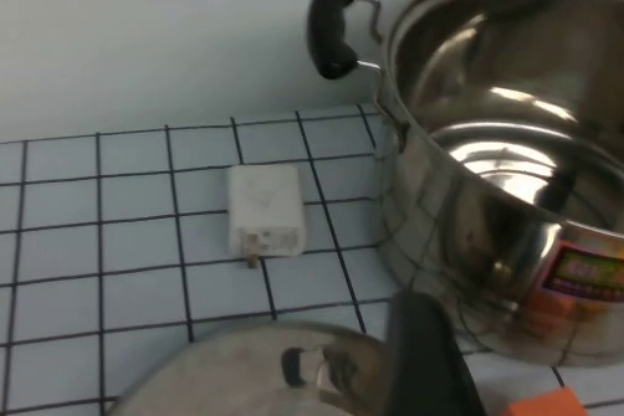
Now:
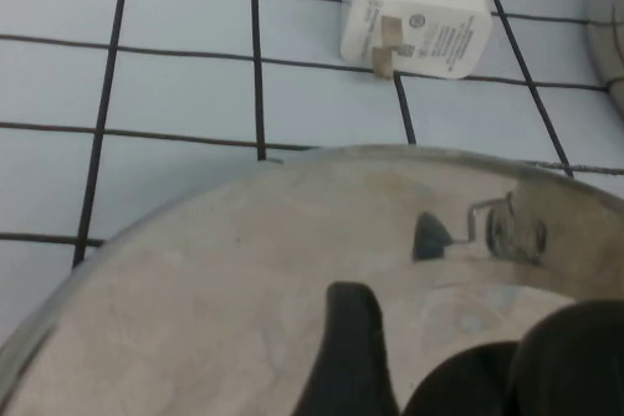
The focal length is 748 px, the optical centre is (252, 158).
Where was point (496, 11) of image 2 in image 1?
[320, 201]
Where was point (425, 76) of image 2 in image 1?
[278, 256]
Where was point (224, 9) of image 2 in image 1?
[160, 232]
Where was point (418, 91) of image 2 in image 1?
[275, 267]
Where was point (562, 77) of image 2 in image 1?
[355, 241]
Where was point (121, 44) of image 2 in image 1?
[104, 270]
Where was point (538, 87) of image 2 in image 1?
[342, 251]
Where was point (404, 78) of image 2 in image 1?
[266, 260]
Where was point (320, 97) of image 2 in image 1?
[218, 284]
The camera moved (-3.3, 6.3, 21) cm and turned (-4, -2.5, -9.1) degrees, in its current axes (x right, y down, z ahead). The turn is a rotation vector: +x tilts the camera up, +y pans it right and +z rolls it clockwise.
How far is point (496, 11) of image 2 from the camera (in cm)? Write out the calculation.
Match in image 1: (320, 201)
Lens distortion: small
Without the rotation = (320, 201) rotated by (4, 2.5, 9.1) degrees = (349, 162)
Shift in y = 162 - 11 = 151 px
Pixels from centre = 162 - 158 = 4 px
Depth = (focal length · move down - pixels from centre · move ahead) / shift = (748 · 6.3 - 4 · 21) / 151 = (4712.4 - 84) / 151 = 4628.4 / 151 = 30.7 cm
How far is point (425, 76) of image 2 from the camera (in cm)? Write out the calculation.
Match in image 1: (278, 256)
Lens distortion: small
Without the rotation = (278, 256) rotated by (4, 2.5, 9.1) degrees = (299, 209)
Shift in y = 209 - 76 = 133 px
Pixels from centre = 209 - 158 = 51 px
Depth = (focal length · move down - pixels from centre · move ahead) / shift = (748 · 6.3 - 51 · 21) / 133 = (4712.4 - 1071) / 133 = 3641.4 / 133 = 27.4 cm
